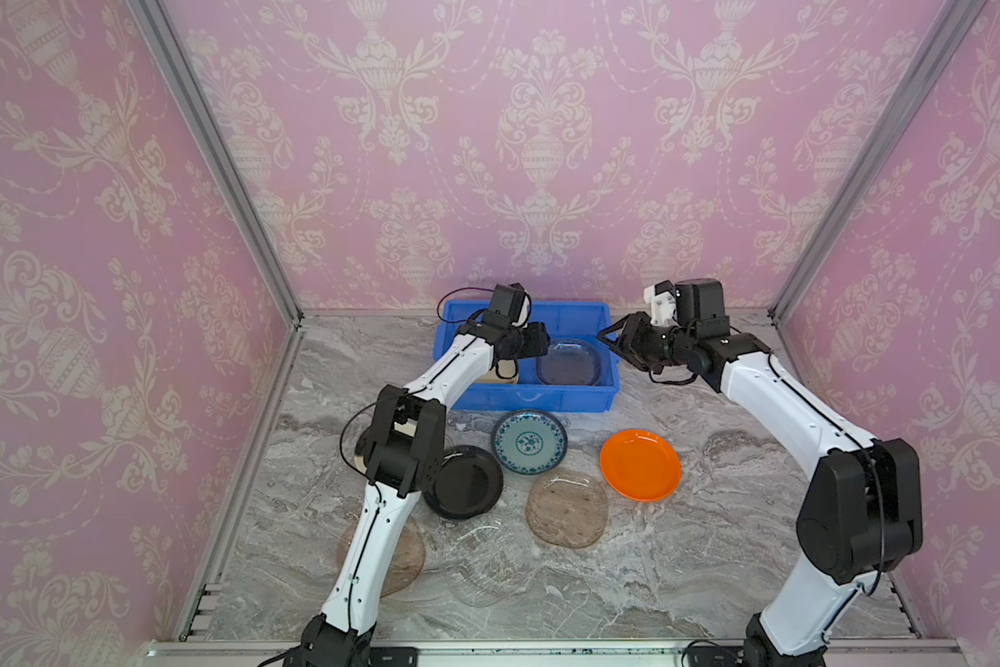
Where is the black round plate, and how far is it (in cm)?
(455, 487), 94.6 cm
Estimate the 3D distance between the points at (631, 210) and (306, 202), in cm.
67.2
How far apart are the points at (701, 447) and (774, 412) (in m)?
0.45
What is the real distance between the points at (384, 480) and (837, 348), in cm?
95.7
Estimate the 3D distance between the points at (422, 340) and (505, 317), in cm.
36.5
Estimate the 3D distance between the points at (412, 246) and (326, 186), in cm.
20.9
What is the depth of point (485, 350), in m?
0.80
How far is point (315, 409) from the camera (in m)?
1.06
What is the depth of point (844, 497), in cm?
47.1
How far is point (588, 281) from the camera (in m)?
1.20
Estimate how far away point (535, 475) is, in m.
0.96
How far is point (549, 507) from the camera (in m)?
0.93
